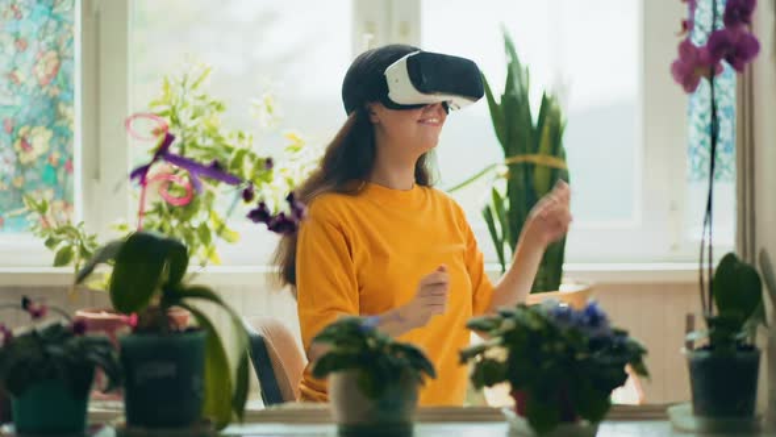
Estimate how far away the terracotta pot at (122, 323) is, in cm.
335.0
